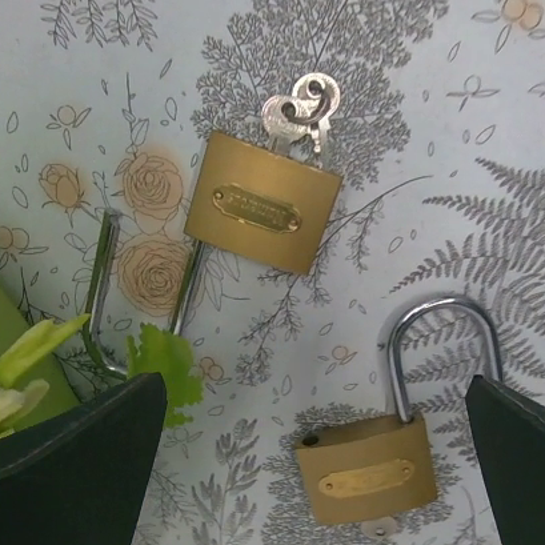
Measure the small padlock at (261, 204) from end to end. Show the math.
Actual size ≈ 5.5 cm
Endpoints: (197, 182), (324, 226)
Apparent size = √((324 - 197)² + (226 - 182)²) = 134 px
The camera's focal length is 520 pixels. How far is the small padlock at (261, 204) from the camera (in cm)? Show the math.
Distance from the camera = focal length × actual size / apparent size = 520 × 5.5 / 134 = 21.3 cm
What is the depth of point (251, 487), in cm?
28.4
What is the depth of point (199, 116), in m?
0.22
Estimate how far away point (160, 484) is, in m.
0.28
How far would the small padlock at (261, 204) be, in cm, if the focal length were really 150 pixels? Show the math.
Distance from the camera = focal length × actual size / apparent size = 150 × 5.5 / 134 = 6.2 cm
